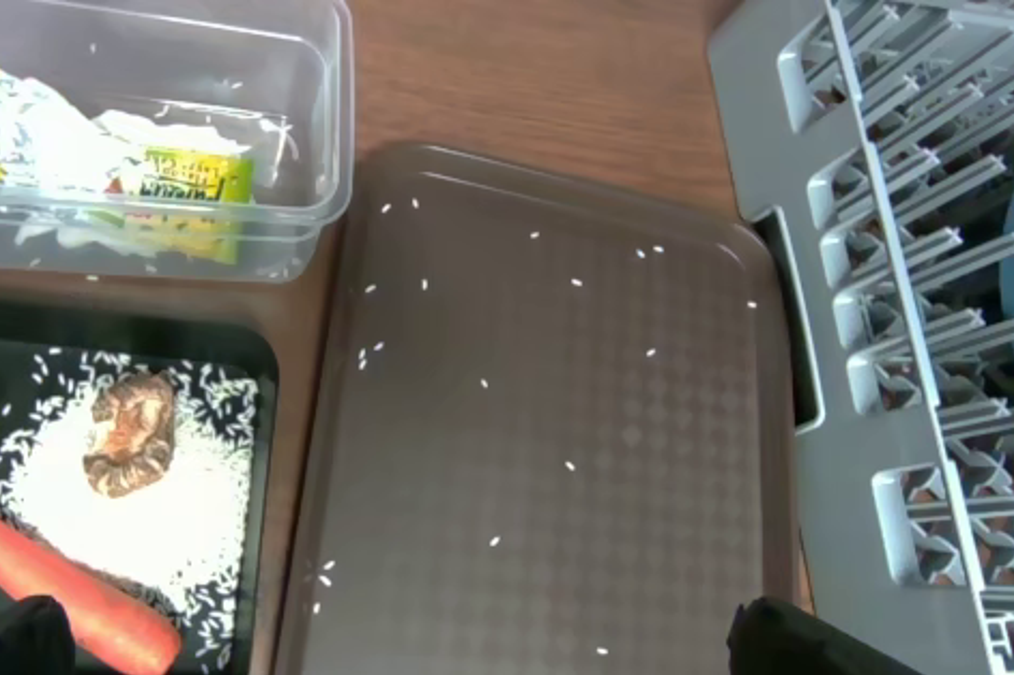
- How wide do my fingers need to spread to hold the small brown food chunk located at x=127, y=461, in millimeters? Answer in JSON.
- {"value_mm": 37}
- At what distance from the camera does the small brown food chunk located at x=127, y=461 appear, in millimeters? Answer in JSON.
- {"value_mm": 334}
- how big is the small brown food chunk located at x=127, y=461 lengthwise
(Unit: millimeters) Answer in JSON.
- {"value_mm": 59}
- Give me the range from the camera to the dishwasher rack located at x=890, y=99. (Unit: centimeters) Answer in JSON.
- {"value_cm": 44.8}
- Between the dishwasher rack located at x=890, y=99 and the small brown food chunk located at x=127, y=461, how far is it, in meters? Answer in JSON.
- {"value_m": 0.513}
